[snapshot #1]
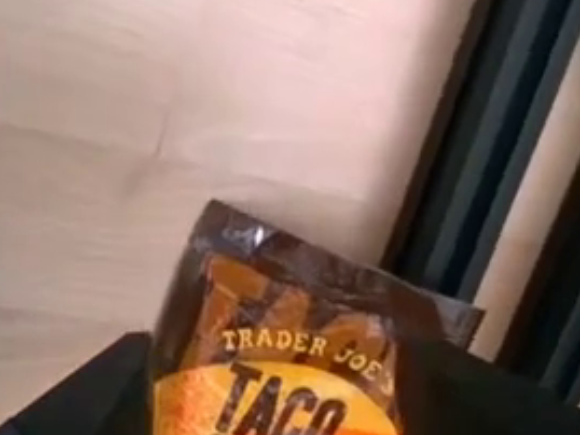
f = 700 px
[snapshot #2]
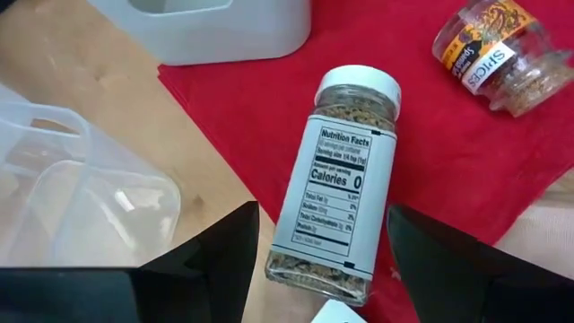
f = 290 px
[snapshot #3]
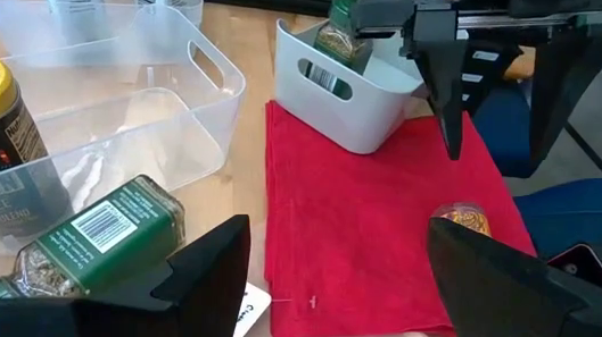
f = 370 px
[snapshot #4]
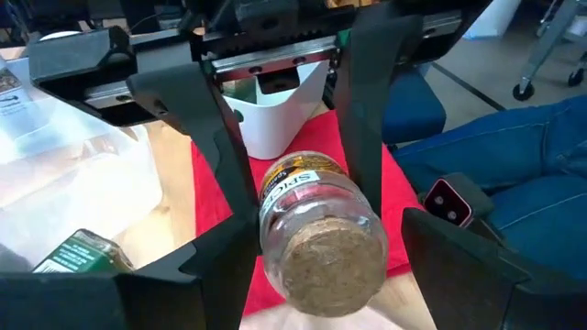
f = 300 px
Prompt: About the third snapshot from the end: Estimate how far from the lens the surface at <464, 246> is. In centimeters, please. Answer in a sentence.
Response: It's 6.9 cm away.

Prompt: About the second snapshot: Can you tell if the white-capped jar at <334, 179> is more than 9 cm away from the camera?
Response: Yes

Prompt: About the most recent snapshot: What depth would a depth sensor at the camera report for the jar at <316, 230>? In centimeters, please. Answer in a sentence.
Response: The jar at <316, 230> sits about 8.4 cm away.

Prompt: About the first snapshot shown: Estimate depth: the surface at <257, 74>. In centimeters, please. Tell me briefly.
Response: 17.8 cm, roughly.

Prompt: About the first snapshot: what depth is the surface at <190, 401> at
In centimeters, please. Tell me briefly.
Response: About 18.6 cm from the camera.

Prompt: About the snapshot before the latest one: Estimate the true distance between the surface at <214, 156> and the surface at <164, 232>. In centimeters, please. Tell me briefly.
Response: Somewhere around 8.1 cm.

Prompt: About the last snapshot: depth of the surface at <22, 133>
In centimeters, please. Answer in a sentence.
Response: Its depth is about 33.4 cm.

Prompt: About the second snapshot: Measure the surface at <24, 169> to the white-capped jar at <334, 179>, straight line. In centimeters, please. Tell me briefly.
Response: About 24.3 cm.

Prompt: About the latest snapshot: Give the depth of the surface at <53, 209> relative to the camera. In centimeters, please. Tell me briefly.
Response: Roughly 30.0 cm.

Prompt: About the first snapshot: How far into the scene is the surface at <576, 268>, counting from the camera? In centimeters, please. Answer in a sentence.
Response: That's 21.5 cm.

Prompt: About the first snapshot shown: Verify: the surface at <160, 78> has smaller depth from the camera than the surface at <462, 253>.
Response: Yes

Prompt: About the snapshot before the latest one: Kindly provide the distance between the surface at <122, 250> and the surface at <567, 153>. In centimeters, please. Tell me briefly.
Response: Around 210.7 cm, point to point.

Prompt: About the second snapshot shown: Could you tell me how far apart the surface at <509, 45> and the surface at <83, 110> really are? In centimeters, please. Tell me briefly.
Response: ~28.4 cm

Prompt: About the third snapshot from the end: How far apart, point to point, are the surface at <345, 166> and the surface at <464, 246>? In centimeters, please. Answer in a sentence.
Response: It comes to 6.2 cm.

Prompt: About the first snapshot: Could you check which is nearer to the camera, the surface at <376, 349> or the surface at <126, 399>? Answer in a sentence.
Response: Pretty sure it's the surface at <126, 399>.

